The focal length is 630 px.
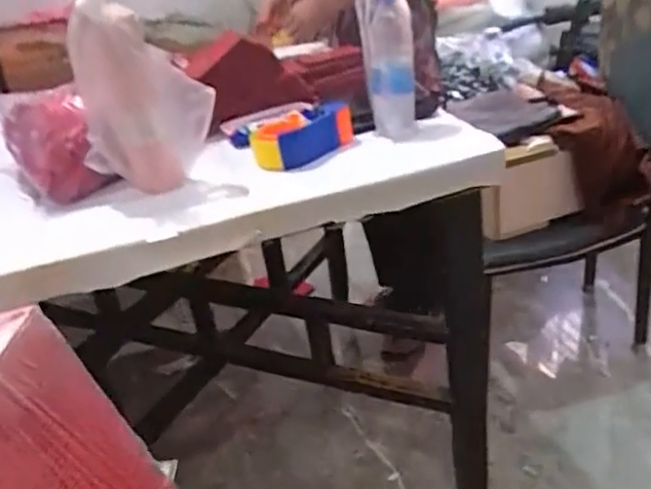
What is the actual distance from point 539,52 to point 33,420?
102.96 inches

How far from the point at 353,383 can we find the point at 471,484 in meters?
0.360

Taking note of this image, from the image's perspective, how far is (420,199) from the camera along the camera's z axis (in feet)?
2.941

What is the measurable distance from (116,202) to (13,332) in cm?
53.8

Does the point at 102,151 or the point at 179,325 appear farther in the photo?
the point at 179,325

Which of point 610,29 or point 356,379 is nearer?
point 356,379

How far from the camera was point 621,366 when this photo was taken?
1758 millimetres

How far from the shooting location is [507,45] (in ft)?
8.569

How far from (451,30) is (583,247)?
5.124ft

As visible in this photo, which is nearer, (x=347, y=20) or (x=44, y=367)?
(x=44, y=367)

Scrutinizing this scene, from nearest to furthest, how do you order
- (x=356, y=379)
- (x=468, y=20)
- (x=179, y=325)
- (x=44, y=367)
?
(x=44, y=367)
(x=356, y=379)
(x=179, y=325)
(x=468, y=20)

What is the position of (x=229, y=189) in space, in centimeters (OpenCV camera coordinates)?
(-14.1, -8.1, 95.4)

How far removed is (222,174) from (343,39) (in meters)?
0.589

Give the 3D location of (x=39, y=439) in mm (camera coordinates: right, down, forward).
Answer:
(-175, 120, 398)

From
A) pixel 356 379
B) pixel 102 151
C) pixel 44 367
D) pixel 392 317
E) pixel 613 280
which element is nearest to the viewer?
pixel 44 367

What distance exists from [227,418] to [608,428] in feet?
3.633

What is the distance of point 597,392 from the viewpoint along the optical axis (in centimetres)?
172.7

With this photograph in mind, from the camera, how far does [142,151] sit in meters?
0.943

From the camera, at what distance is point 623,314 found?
201.7 centimetres

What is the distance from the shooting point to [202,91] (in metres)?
0.905

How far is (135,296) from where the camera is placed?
61.96 inches

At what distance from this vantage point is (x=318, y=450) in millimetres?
1656

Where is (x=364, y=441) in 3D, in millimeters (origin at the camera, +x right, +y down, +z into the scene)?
(103, 523, 1652)
